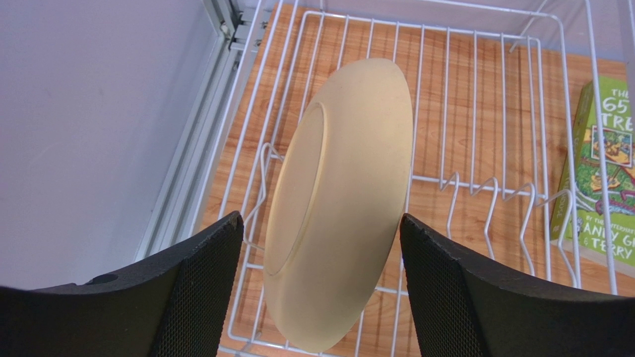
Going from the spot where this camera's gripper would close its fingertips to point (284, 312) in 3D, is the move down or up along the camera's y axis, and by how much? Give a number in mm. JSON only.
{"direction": "down", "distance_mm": 42}

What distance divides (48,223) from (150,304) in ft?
0.80

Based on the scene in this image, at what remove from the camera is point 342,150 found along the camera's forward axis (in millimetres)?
134

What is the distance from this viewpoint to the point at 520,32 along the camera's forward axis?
0.38 metres

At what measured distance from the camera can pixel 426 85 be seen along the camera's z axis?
0.38 meters

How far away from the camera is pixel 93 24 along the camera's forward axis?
0.25 m

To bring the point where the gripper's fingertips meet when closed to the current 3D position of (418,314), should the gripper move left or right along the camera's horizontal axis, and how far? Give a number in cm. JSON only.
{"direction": "right", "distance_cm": 3.6}

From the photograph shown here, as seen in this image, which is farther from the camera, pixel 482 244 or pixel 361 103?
pixel 482 244

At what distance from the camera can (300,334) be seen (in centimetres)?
14.8

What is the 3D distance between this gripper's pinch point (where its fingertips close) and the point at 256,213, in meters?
0.19

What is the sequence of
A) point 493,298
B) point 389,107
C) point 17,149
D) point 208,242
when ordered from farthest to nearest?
point 17,149, point 389,107, point 208,242, point 493,298

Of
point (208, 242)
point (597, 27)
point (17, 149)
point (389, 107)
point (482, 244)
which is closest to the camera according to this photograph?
point (208, 242)

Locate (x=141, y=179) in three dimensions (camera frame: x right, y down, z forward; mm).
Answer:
(-191, -3, 338)

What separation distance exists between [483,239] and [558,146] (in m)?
0.14

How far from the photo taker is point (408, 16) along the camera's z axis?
1.285ft

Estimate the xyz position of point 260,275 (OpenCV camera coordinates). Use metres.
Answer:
(-0.059, 0.091, 0.311)

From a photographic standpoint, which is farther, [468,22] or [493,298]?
[468,22]

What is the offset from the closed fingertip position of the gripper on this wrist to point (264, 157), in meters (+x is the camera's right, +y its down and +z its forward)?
(-0.061, -0.045, 0.200)

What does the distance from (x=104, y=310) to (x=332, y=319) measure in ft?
0.33

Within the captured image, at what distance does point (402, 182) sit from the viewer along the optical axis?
12.9cm

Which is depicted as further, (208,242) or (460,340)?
(208,242)

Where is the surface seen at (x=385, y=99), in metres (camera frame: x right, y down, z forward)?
(0.028, -0.035, 0.140)

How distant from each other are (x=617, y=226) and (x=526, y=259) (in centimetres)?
8.5

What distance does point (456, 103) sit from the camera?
14.49 inches

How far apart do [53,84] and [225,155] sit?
0.16 m

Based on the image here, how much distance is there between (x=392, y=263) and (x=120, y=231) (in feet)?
0.89

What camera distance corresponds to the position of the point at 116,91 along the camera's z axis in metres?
0.29
